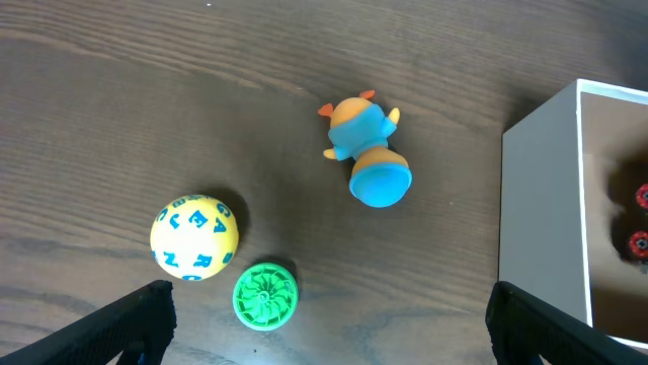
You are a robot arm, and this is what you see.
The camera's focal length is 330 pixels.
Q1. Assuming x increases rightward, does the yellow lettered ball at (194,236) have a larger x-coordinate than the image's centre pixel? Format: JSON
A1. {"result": "no"}

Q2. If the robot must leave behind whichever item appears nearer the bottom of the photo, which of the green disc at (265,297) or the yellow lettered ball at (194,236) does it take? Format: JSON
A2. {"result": "the yellow lettered ball"}

